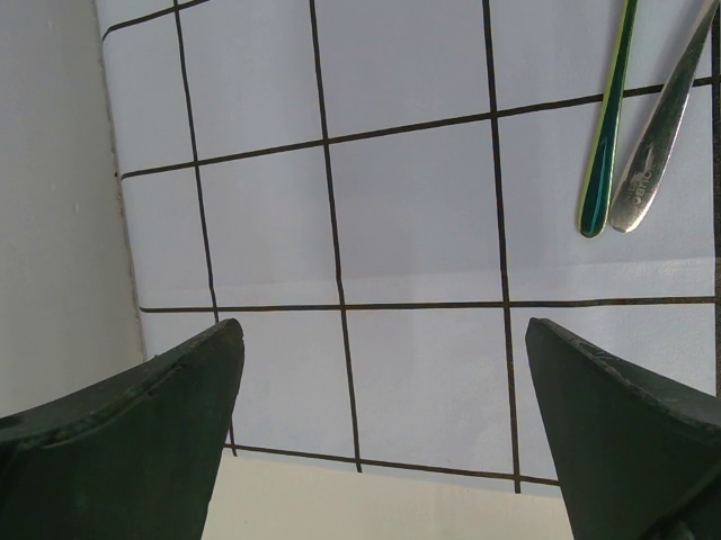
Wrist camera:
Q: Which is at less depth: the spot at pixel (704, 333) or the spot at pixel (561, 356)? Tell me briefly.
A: The spot at pixel (561, 356).
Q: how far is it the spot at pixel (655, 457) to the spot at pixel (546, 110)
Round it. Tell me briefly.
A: Around 16 cm.
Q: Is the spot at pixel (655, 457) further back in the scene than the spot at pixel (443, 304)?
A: no
